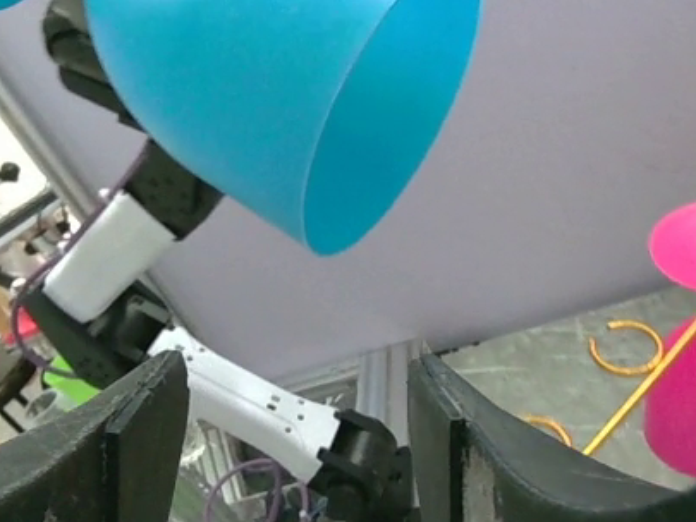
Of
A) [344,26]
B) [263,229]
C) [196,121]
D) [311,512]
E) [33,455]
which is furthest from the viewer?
[263,229]

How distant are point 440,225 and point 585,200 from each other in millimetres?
171

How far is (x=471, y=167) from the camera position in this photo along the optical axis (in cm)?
79.6

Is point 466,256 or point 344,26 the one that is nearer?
point 344,26

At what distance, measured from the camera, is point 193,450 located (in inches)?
36.45

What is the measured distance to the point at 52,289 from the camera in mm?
555

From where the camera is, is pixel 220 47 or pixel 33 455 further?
pixel 220 47

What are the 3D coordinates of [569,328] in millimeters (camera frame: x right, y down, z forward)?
(273, 84, 842)

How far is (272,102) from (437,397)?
0.075m

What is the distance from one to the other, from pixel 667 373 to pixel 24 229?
2.931 feet

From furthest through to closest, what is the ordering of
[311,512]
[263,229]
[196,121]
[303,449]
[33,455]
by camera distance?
[263,229], [311,512], [303,449], [196,121], [33,455]

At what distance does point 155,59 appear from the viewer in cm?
16.6

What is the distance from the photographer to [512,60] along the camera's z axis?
2.379ft

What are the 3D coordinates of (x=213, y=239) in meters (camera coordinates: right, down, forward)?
(-0.175, -0.028, 0.875)

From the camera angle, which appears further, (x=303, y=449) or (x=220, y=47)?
(x=303, y=449)

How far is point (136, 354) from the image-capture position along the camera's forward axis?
1.989ft

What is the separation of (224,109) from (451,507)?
0.103 meters

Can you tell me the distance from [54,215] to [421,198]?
21.94 inches

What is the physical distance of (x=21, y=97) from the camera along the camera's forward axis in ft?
2.480

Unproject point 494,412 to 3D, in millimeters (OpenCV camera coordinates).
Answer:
(22, 23, 103)

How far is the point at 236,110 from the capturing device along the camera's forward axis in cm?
15.4

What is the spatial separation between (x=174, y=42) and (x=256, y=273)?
74.6cm

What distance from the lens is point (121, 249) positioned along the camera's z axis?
20.42 inches
